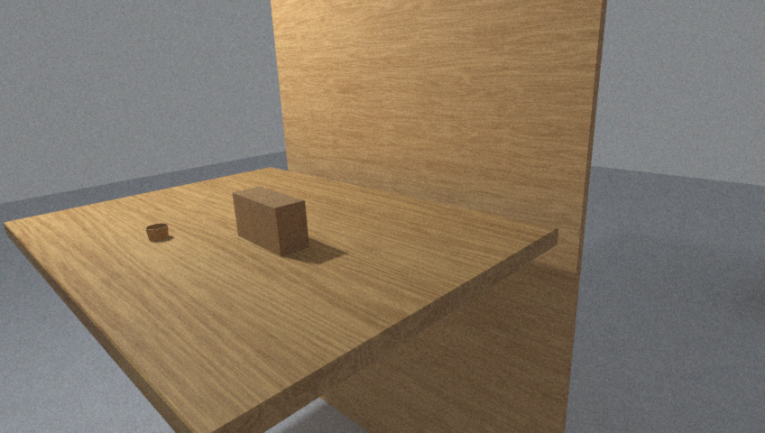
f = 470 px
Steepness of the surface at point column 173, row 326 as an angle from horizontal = 0°
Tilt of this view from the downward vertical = 72°
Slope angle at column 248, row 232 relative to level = 90°
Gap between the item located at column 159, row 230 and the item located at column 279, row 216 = 11.9cm
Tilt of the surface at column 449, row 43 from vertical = 0°
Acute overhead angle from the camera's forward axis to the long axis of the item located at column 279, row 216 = 42°
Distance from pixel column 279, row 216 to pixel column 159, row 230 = 24.2cm
